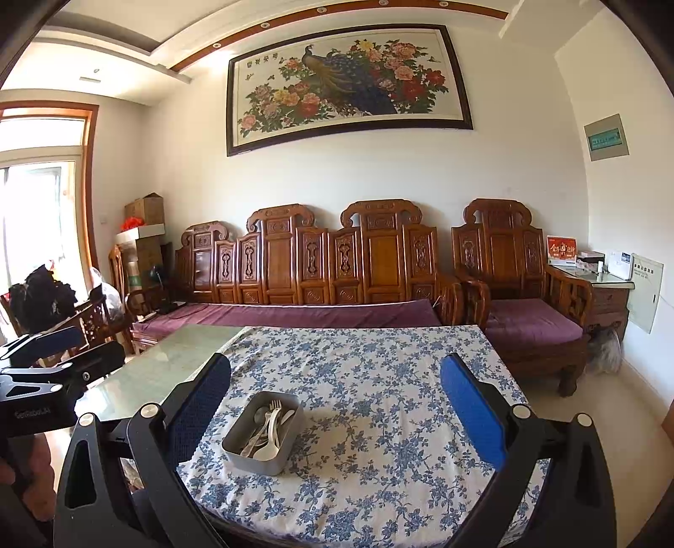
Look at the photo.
[request] Give the range difference of the spot at pixel [411, 69] relative to the spot at pixel [185, 365]. Answer in m.
[reply] 0.51 metres.
[request] camera to the spot at pixel [201, 330] distance pls
Answer in m.
[reply] 1.10 metres.
[request] Measure the straight-line distance from the spot at pixel [347, 197] to the spot at pixel [427, 238]. Answer in m.
[reply] 0.59 metres.
[request] How far off is the spot at pixel [185, 365] from the spot at pixel [306, 277]? Answer in m.
[reply] 1.06 metres.
